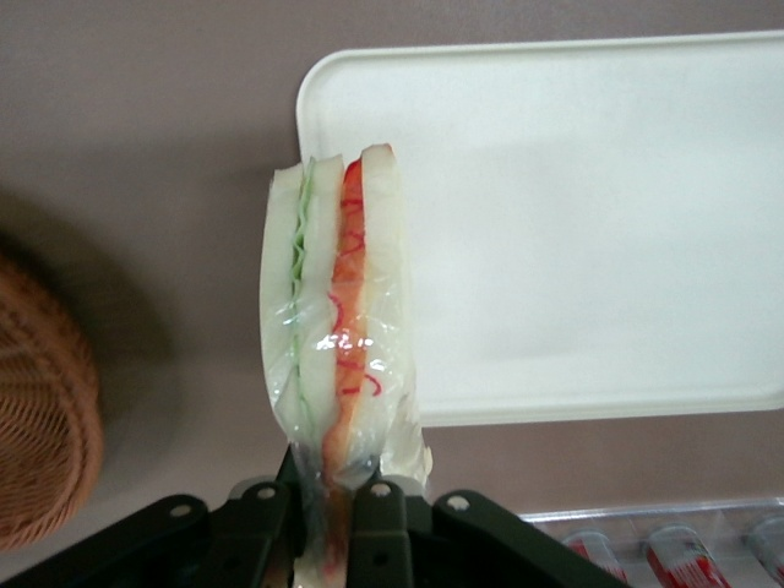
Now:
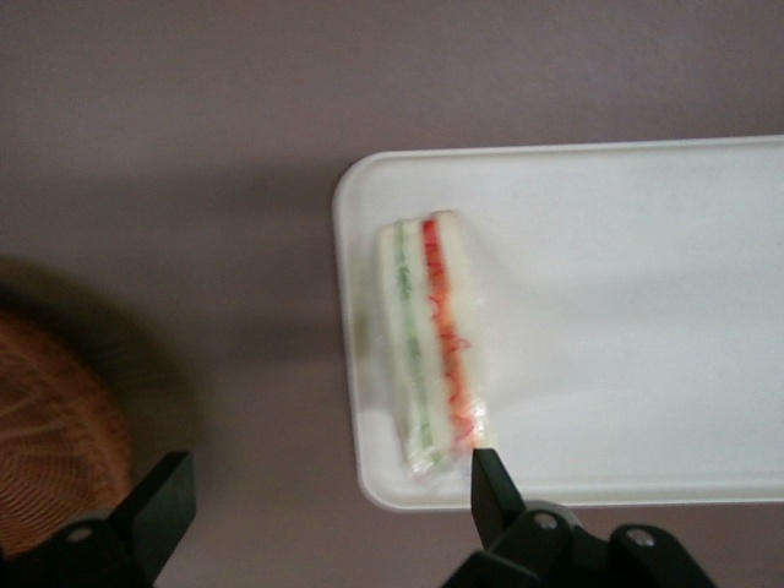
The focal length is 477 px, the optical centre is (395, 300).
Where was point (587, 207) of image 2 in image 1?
[553, 111]
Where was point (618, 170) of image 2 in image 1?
[584, 71]
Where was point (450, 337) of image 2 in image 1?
moved
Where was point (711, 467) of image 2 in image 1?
[669, 378]
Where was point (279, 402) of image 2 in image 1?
[247, 320]
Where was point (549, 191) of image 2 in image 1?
[514, 94]
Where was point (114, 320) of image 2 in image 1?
[71, 236]
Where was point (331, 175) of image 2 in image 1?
[290, 76]
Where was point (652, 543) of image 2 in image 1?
on the gripper
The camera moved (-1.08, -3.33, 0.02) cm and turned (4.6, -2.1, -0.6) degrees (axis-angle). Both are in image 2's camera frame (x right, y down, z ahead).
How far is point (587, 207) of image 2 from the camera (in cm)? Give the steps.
In image 1: (553, 111)
Lens distortion: small
Without the rotation = (553, 111) rotated by (-4.6, 2.1, 0.6) degrees = (570, 154)
Disparity in y = 154 - 207 = -53 px
Pixels from centre = 154 - 300 = -146 px
Depth = (focal length * move down - pixels from centre * move ahead) / disparity = (477 * (-3.33) - (-146) * 0.02) / (-53) = (-1588.41 - (-2.92)) / (-53) = -1585.49 / (-53) = 29.9 cm
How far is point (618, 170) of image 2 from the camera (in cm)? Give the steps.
In image 1: (584, 71)
Lens distortion: small
Without the rotation = (584, 71) rotated by (-4.6, 2.1, 0.6) degrees = (600, 115)
Disparity in y = 115 - 170 = -55 px
Pixels from centre = 115 - 300 = -185 px
Depth = (focal length * move down - pixels from centre * move ahead) / disparity = (477 * (-3.33) - (-185) * 0.02) / (-55) = (-1588.41 - (-3.7)) / (-55) = -1584.71 / (-55) = 28.8 cm
